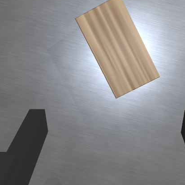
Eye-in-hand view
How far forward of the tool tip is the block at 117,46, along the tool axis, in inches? Approximately 3.8 inches
